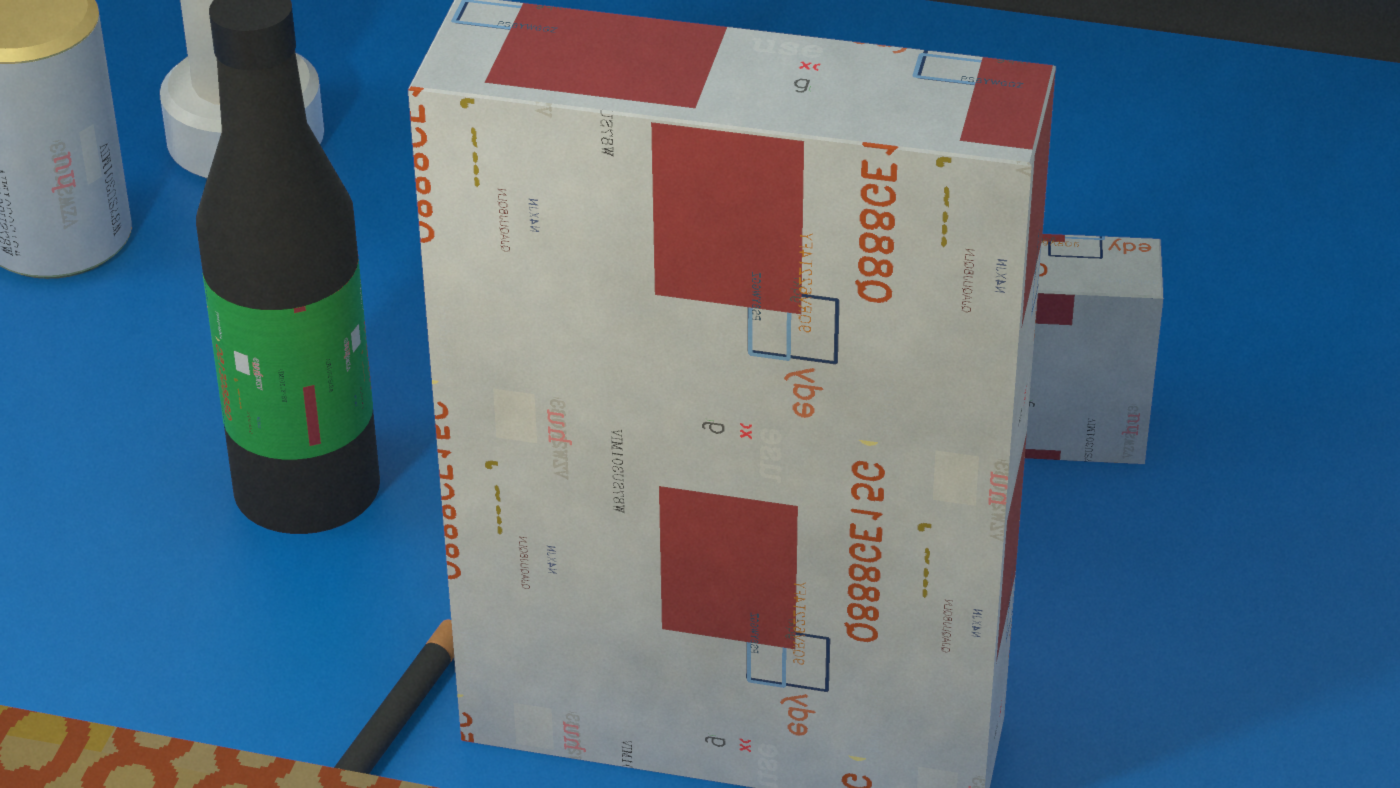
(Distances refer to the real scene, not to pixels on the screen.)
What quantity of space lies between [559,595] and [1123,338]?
0.274 m

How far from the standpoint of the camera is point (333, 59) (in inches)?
59.65

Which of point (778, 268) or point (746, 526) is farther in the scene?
point (746, 526)

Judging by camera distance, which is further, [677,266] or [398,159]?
[398,159]

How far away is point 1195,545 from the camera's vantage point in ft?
4.084

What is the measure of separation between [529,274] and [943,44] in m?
0.553

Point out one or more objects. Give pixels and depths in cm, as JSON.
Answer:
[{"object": "box", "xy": [729, 390], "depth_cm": 102.6}]

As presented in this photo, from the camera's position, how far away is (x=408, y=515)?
49.68 inches

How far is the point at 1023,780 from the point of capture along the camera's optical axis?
1.148 metres

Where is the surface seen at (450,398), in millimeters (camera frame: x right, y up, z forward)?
(-85, -2, 1055)

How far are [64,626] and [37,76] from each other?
0.808 ft

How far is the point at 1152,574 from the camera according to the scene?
1.232 meters

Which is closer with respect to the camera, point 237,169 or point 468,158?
point 468,158

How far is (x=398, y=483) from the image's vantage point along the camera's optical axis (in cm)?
127.7

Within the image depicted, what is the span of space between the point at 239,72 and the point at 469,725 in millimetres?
255

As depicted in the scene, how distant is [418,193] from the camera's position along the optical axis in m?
1.002

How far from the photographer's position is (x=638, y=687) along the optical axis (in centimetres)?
112.5

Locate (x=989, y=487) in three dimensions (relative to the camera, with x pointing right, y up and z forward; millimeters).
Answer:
(95, -31, 1027)
